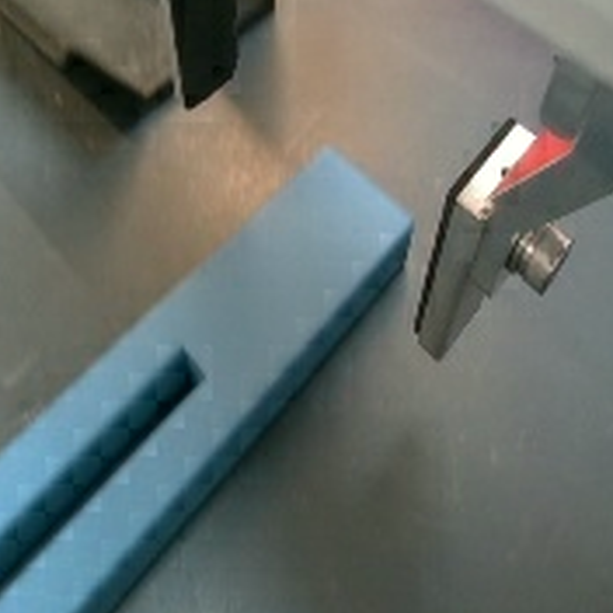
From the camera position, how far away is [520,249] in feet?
0.378

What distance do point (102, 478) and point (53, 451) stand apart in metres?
0.015

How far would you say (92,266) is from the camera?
7.24 inches

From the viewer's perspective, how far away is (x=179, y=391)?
15.9cm

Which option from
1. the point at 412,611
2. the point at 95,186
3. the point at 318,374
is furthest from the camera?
the point at 95,186

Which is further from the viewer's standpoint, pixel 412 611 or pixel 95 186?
pixel 95 186

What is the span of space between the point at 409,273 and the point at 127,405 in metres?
0.097

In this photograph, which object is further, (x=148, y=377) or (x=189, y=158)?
(x=189, y=158)

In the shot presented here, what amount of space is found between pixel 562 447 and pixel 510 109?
11.3 centimetres

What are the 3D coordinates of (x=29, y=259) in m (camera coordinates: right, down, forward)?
(-0.096, -0.012, 0.184)

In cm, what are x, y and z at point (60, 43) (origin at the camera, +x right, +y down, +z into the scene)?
(-8.3, -6.7, 17.9)

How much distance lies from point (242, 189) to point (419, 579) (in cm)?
11.7

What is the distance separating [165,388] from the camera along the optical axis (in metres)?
0.154

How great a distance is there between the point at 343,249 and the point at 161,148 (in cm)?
8.6

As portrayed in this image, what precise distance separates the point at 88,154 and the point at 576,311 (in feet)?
0.594

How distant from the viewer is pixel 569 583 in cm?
14.2

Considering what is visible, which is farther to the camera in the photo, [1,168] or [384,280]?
[1,168]

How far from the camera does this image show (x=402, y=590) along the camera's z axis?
0.140 metres

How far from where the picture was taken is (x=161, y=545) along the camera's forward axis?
0.139m

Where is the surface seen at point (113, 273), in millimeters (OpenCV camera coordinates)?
(-66, -9, 183)

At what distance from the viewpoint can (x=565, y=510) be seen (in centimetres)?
15.1

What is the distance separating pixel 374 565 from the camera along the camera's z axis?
0.143 m

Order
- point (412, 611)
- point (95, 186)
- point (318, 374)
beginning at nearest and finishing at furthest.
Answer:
point (412, 611), point (318, 374), point (95, 186)
